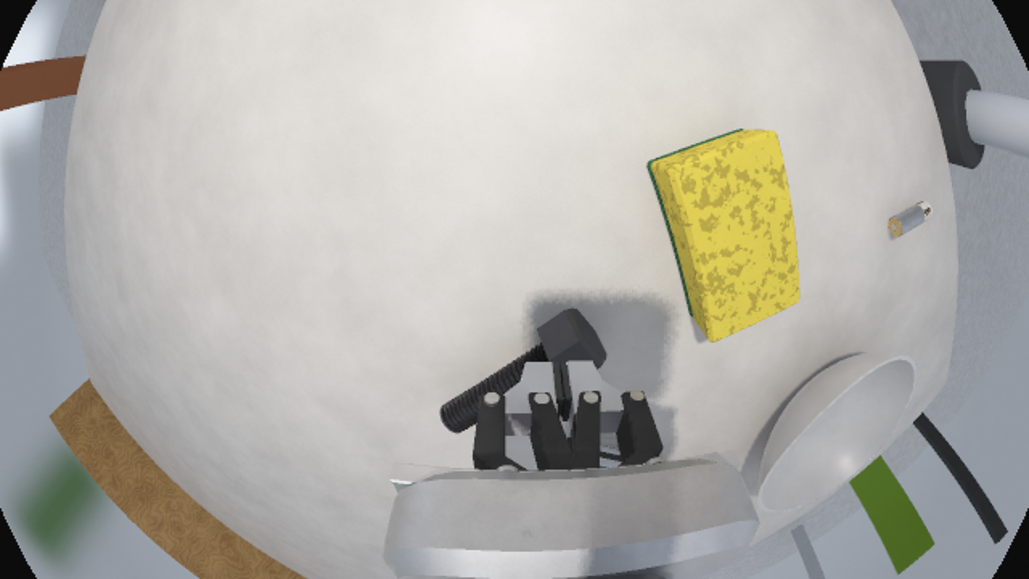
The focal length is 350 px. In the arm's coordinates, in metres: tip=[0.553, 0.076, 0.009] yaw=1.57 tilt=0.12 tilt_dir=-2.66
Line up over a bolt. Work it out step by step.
Bolt: at (558, 346)
Going straight down, the gripper lands at: (554, 320)
Offset right in the image ≈ 0.002 m
Offset up in the image ≈ -0.006 m
Image right, in the arm's axes = (cos(yaw), sin(yaw)) = (cos(1.57), sin(1.57)) = (0.001, 1.000)
Image up, in the arm's axes = (-sin(yaw), cos(yaw)) = (-1.000, 0.001)
Move = offset right × image right + offset up × image up = 0.002 × (0.001, 1.000) + (-0.006) × (-1.000, 0.001) = (0.006, 0.002) m
New position = tip + move = (0.553, 0.076) + (0.006, 0.002) = (0.559, 0.078) m
Distance to move = √(0.006² + 0.002²) = 0.006 m
Lined up before the move (within 0.02 m)? 0.006 < 0.02, so yes
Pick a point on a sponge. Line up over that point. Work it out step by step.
Sponge: at (730, 229)
Going straight down, the gripper lands at: (554, 320)
Offset right in the image ≈ 0.070 m
Offset up in the image ≈ 0.052 m
Image right, in the arm's axes = (cos(yaw), sin(yaw)) = (cos(1.57), sin(1.57)) = (0.001, 1.000)
Image up, in the arm's axes = (-sin(yaw), cos(yaw)) = (-1.000, 0.001)
Move = offset right × image right + offset up × image up = 0.070 × (0.001, 1.000) + 0.052 × (-1.000, 0.001) = (-0.052, 0.070) m
New position = tip + move = (0.553, 0.076) + (-0.052, 0.070) = (0.501, 0.146) m
Distance to move = √((-0.052)² + 0.070²) = 0.087 m
Lined up before the move (within 0.02 m)? 0.087 ≥ 0.02, so no
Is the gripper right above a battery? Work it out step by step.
Battery: at (897, 222)
Going straight down, the gripper lands at: (554, 320)
Offset right in the image ≈ 0.232 m
Offset up in the image ≈ 0.069 m
Image right, in the arm's axes = (cos(yaw), sin(yaw)) = (cos(1.57), sin(1.57)) = (0.001, 1.000)
Image up, in the arm's axes = (-sin(yaw), cos(yaw)) = (-1.000, 0.001)
Move = offset right × image right + offset up × image up = 0.232 × (0.001, 1.000) + 0.069 × (-1.000, 0.001) = (-0.069, 0.232) m
New position = tip + move = (0.553, 0.076) + (-0.069, 0.232) = (0.484, 0.308) m
Distance to move = √((-0.069)² + 0.232²) = 0.242 m
Lined up (within 0.02 m)? 0.242 ≥ 0.02, so no
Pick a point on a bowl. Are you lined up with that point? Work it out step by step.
Bowl: at (835, 430)
Going straight down, the gripper lands at: (554, 320)
Offset right in the image ≈ 0.268 m
Offset up in the image ≈ -0.115 m
Image right, in the arm's axes = (cos(yaw), sin(yaw)) = (cos(1.57), sin(1.57)) = (0.001, 1.000)
Image up, in the arm's axes = (-sin(yaw), cos(yaw)) = (-1.000, 0.001)
Move = offset right × image right + offset up × image up = 0.268 × (0.001, 1.000) + (-0.115) × (-1.000, 0.001) = (0.115, 0.268) m
New position = tip + move = (0.553, 0.076) + (0.115, 0.268) = (0.668, 0.344) m
Distance to move = √(0.115² + 0.268²) = 0.292 m
Lined up (within 0.02 m)? 0.292 ≥ 0.02, so no
